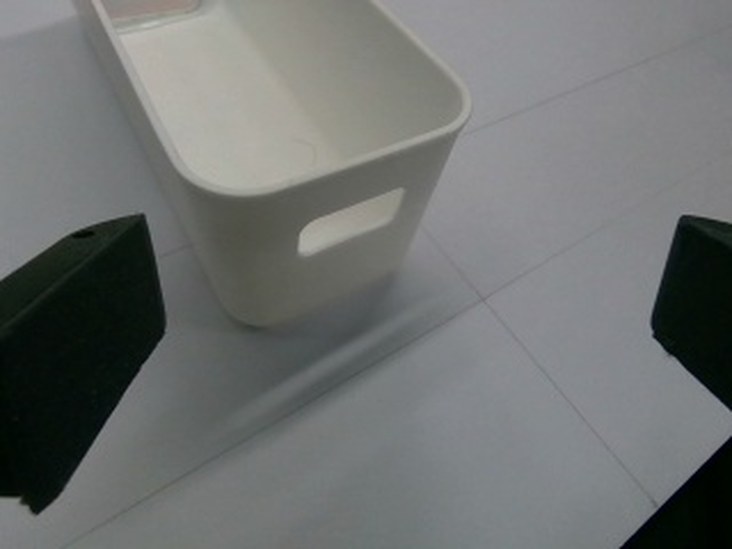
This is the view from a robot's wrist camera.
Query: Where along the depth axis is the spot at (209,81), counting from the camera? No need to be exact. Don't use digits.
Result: Two hundred ninety-three millimetres.
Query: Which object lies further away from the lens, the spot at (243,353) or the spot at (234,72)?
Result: The spot at (234,72).
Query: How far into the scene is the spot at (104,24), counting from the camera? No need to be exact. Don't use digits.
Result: One hundred sixty-six millimetres.
